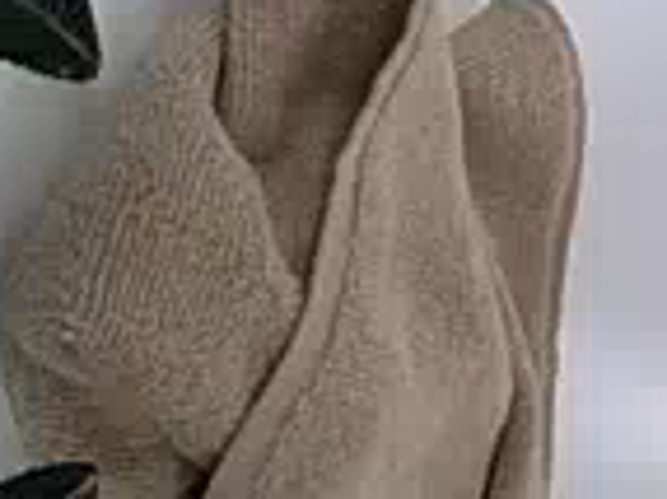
**Which sits closer to the camera, the point at 524,142 or the point at 216,72, in this frame?**
point at 216,72

**Straight-line distance, the point at 216,72 to the point at 585,324 (centimetres)?**
26.8

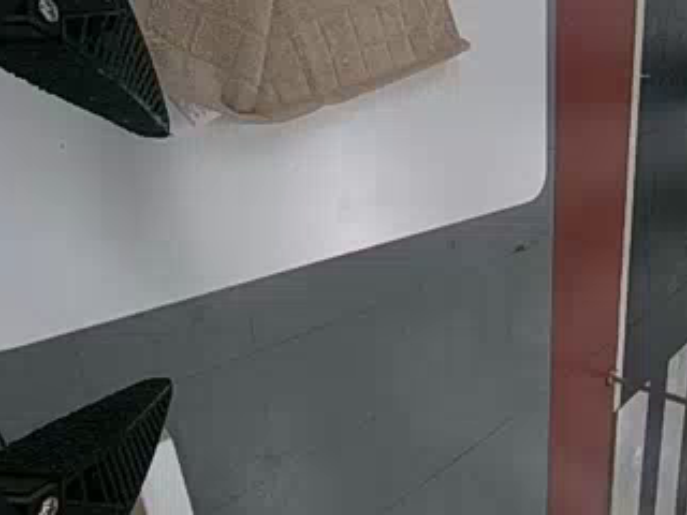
**Which sits closer to the camera, the point at 265,134 or the point at 655,303, in this frame?**
point at 265,134

**Straight-line distance, the point at 662,322 to the point at 198,432 (centimetres)?**
348.5

